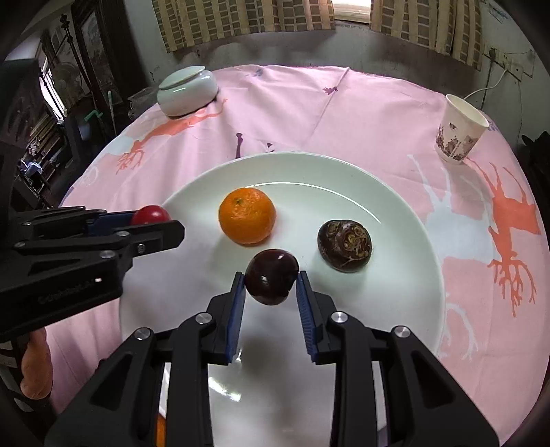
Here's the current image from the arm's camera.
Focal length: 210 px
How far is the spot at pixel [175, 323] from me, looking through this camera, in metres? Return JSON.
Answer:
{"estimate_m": 0.151}
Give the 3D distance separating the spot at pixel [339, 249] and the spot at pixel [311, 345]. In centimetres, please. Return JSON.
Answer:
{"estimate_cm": 8.8}
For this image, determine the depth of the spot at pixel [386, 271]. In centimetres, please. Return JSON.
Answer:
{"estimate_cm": 14.8}
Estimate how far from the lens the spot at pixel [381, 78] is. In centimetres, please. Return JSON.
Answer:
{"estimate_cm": 35.5}
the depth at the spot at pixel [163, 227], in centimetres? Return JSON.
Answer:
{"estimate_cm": 11.9}
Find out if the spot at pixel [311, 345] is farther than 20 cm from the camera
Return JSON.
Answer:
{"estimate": false}
